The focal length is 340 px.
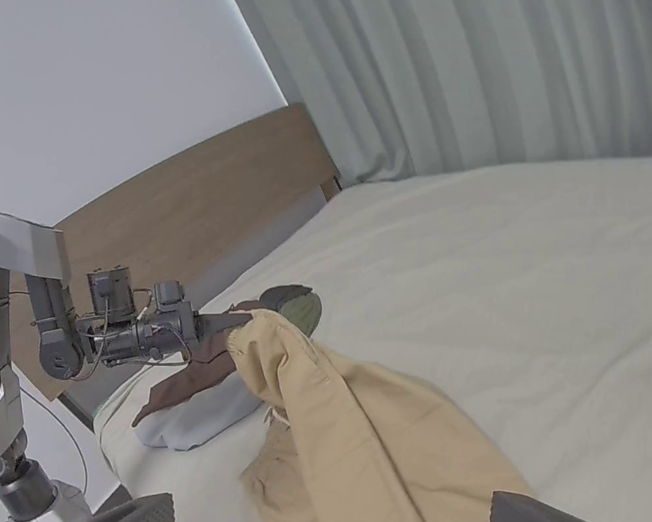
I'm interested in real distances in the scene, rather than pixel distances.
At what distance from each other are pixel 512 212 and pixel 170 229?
105.3 centimetres

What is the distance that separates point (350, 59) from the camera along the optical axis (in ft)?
4.403

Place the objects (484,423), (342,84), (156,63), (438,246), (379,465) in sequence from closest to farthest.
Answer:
(379,465) → (484,423) → (438,246) → (156,63) → (342,84)

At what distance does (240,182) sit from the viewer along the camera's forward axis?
4.364 ft

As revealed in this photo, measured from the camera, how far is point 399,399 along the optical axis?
1.237 ft

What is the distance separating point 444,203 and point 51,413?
54.36 inches

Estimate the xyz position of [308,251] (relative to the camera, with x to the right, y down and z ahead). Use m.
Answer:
(-0.059, -0.034, 1.156)

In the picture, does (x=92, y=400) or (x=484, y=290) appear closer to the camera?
(x=484, y=290)

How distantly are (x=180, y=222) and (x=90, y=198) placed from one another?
1.030ft

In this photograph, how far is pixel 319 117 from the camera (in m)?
1.528

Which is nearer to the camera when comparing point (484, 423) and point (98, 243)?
point (484, 423)

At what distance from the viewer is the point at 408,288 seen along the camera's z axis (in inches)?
28.50

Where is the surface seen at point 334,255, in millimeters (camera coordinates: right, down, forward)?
(27, -18, 1042)

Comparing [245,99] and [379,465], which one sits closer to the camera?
[379,465]

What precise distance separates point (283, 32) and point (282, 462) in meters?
1.590

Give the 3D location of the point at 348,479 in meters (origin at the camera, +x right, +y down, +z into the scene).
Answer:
(0.024, 0.238, 0.328)

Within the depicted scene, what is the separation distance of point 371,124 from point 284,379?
129.7 cm

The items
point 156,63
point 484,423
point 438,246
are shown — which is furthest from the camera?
point 156,63

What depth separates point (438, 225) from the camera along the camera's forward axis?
3.119 feet

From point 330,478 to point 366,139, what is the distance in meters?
1.415

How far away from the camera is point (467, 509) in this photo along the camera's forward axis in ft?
0.861

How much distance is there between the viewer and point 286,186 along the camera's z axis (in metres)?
1.490

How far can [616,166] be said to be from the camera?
2.840ft
